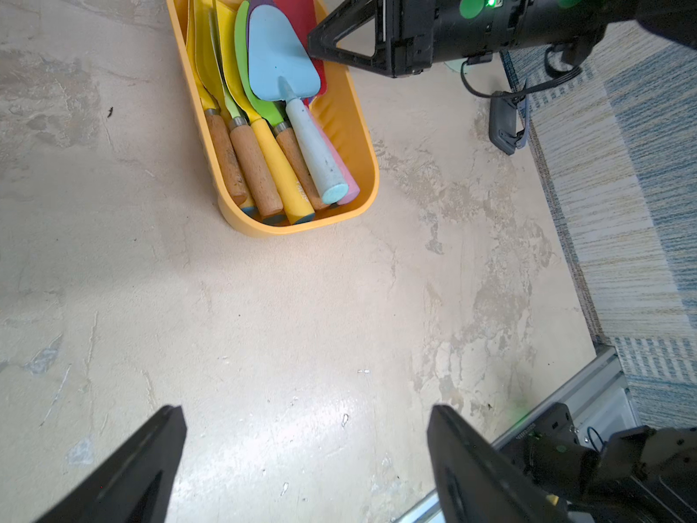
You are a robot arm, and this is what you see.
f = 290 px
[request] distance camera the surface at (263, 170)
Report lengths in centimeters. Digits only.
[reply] 25.0
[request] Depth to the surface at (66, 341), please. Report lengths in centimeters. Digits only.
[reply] 19.3
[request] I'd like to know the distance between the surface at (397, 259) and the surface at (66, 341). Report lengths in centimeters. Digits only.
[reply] 33.3
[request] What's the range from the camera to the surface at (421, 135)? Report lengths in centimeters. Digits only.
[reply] 44.8
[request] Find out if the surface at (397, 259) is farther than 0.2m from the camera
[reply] Yep.
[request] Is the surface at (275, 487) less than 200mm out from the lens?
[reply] Nope.
